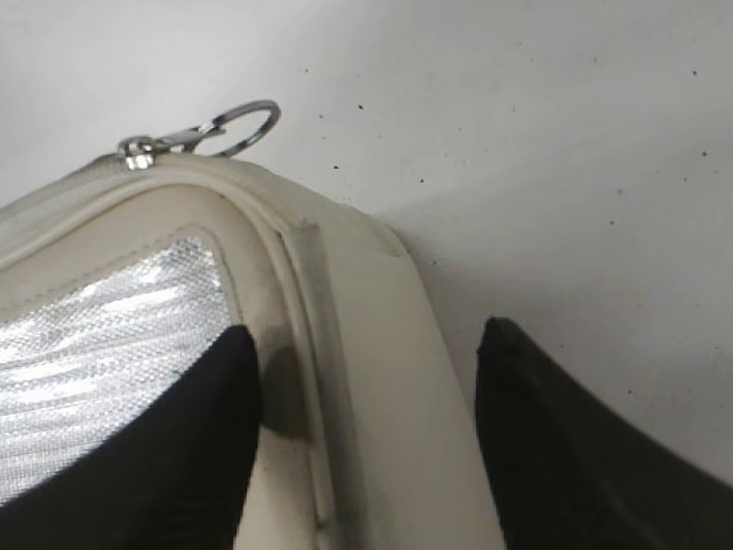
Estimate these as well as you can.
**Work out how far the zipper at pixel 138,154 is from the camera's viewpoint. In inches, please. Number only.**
5

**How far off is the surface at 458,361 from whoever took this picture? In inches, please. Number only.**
10

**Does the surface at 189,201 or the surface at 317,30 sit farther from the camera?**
surface at 317,30

